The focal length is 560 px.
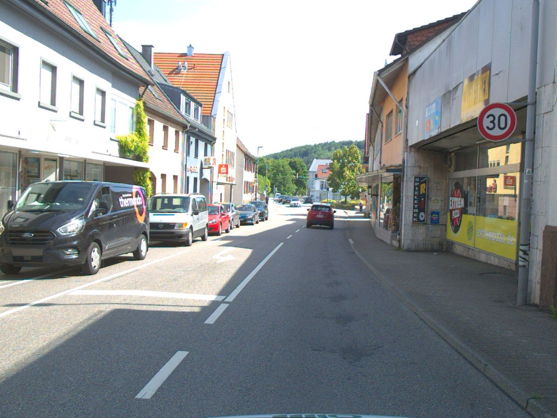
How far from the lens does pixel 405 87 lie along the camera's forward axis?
23608mm

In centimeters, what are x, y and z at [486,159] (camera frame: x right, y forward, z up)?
(765, 2058, 176)

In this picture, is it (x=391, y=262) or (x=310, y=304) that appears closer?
(x=310, y=304)

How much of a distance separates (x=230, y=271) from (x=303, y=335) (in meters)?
6.20

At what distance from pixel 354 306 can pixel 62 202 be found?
802 cm

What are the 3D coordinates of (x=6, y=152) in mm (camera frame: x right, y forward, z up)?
(-7895, 16437, 1578)

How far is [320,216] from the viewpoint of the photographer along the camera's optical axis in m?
37.7

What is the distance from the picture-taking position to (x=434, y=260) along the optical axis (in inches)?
641

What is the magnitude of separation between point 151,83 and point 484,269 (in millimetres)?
19104

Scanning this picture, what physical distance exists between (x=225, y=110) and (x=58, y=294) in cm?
4260

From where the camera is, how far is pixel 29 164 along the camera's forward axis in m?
19.8

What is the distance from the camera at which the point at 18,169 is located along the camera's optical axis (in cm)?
1752

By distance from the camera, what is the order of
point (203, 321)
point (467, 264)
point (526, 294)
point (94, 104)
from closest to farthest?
1. point (203, 321)
2. point (526, 294)
3. point (467, 264)
4. point (94, 104)

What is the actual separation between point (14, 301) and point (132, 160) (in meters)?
15.5

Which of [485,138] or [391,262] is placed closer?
[485,138]

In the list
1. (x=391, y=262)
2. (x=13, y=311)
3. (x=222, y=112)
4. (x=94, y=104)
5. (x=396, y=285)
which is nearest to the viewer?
(x=13, y=311)

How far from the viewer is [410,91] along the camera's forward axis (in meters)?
20.6

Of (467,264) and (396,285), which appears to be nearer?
(396,285)

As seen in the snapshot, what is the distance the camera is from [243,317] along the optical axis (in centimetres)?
778

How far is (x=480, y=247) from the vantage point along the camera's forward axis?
1686cm

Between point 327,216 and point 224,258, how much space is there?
22.1m

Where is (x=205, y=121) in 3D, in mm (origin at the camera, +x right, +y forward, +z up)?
(-5589, 43023, 6375)

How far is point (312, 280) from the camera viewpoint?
1223 centimetres
